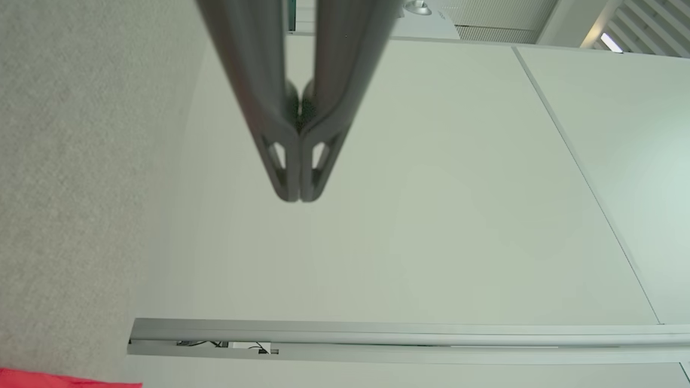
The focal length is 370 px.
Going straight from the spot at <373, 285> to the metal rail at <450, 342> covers 0.17 m.
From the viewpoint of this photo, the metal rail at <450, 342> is 0.69 m away.
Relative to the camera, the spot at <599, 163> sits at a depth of 1.04 m.
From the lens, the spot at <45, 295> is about 0.19 m away.
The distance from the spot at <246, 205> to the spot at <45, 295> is 0.61 m.
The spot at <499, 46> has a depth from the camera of 1.36 m.
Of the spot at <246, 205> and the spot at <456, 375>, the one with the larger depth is the spot at <246, 205>.
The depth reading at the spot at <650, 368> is 0.71 m.
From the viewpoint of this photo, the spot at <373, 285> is 0.73 m away.
